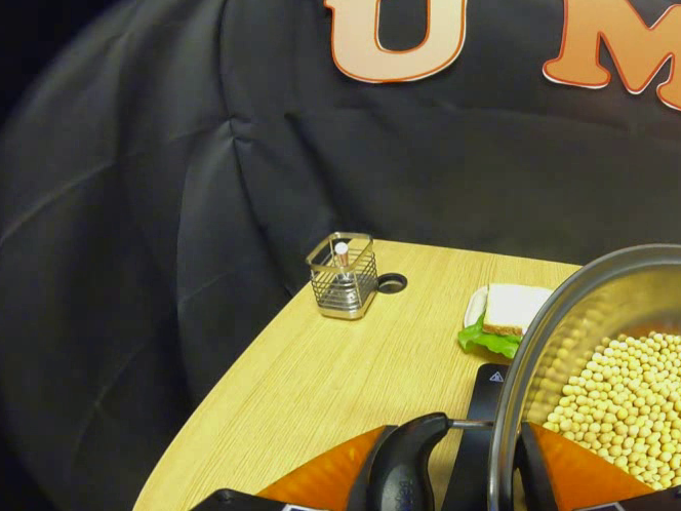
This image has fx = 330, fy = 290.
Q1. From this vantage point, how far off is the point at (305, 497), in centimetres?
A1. I'd say 7.4 cm.

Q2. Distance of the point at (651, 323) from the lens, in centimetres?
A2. Depth: 13.1 cm.

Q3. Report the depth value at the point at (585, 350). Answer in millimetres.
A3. Around 134 mm.

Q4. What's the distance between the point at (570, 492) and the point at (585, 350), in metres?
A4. Somewhere around 0.114 m.

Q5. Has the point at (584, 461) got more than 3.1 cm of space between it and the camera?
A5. yes

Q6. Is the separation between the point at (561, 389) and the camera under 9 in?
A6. yes

